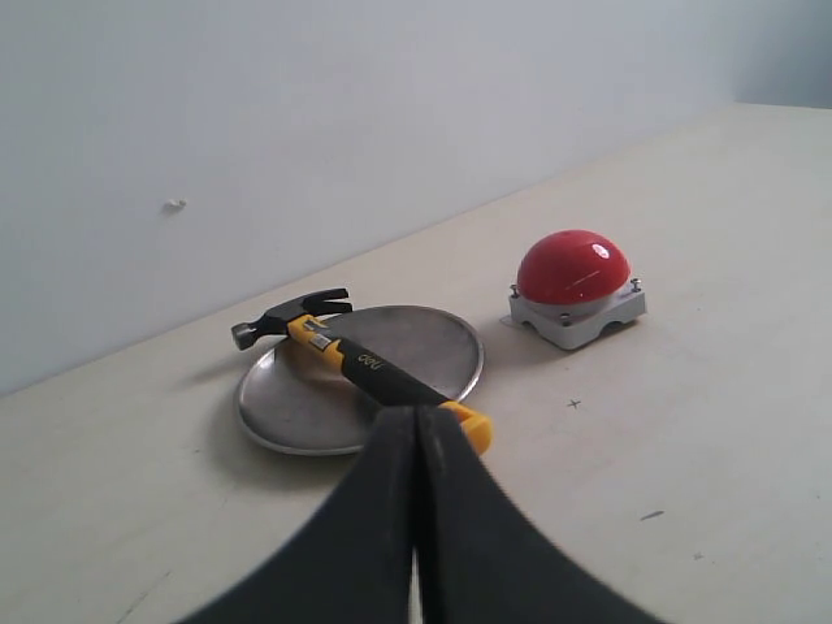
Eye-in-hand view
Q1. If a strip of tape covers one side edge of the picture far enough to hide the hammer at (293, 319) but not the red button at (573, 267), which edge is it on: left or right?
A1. left

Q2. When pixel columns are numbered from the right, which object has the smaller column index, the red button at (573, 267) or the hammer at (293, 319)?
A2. the red button

